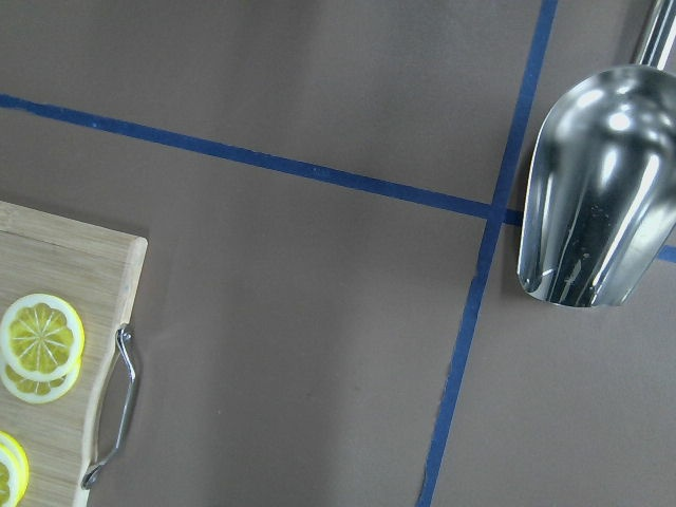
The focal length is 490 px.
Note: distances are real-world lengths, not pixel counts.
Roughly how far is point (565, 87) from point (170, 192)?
10.79 inches

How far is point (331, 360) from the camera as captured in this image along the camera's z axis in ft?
1.093

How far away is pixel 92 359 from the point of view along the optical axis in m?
0.328

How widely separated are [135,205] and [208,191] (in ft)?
0.174

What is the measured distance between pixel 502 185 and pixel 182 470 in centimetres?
29.4

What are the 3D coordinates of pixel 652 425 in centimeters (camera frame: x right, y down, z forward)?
(20.4, 11.3, 31.7)

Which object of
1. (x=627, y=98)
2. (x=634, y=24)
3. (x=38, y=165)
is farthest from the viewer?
(x=38, y=165)

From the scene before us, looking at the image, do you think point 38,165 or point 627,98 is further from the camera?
point 38,165

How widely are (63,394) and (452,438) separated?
0.863 feet

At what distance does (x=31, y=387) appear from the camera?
1.074 feet

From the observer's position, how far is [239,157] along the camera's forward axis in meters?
0.336

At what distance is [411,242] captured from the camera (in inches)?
12.90

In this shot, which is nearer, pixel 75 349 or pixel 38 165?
pixel 75 349

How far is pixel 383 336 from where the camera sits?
33.0cm

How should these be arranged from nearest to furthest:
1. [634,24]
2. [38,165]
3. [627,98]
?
[627,98] < [634,24] < [38,165]

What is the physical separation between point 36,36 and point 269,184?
200mm

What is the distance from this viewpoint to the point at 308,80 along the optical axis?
1.087 feet

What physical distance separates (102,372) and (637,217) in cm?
35.5

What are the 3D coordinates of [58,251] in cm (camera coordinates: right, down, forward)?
(-19.0, 0.0, 33.0)

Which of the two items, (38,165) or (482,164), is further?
(38,165)

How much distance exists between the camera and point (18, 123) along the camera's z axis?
1.141 ft

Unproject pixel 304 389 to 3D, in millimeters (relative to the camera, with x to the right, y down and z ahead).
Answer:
(-24, 94, 335)

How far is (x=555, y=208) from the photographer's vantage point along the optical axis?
0.979 feet
